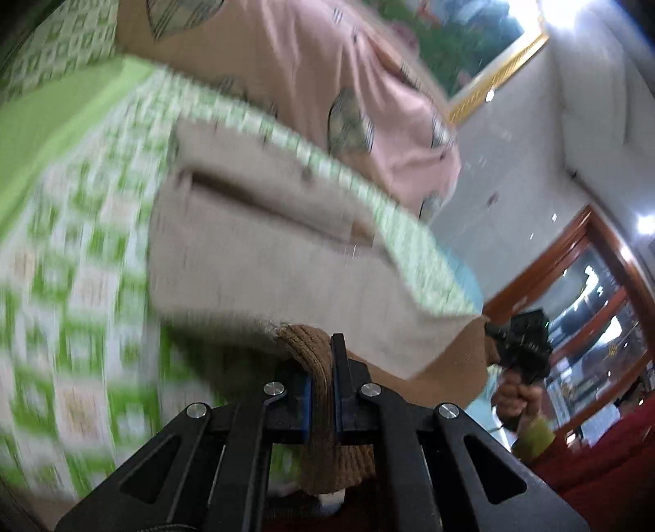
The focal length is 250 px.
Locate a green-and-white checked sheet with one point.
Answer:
[82, 287]

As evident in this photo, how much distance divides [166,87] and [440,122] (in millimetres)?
994

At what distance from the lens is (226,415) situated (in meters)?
0.066

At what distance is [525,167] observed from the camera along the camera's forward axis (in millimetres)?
1274

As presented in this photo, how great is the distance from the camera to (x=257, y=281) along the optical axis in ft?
0.929

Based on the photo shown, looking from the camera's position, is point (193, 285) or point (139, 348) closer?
point (139, 348)

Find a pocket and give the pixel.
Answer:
[270, 197]

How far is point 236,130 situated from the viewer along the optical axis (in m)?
0.457

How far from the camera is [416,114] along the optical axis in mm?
750

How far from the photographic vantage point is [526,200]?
4.675 ft

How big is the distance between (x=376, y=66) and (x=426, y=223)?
764 millimetres

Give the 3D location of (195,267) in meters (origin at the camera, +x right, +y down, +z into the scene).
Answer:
(-0.133, -0.007, 0.241)

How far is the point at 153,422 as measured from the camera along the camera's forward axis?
0.131 m

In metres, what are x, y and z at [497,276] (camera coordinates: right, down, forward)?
(1.535, 0.025, 1.841)

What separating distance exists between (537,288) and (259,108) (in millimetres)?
2327

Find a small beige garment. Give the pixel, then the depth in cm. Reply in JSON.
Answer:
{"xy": [254, 254], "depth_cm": 30.8}

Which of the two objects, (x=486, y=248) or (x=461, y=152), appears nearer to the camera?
(x=461, y=152)

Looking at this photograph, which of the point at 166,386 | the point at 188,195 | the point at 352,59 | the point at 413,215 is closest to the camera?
the point at 166,386

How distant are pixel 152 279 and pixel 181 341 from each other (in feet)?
0.221

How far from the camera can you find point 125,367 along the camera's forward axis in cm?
14.0
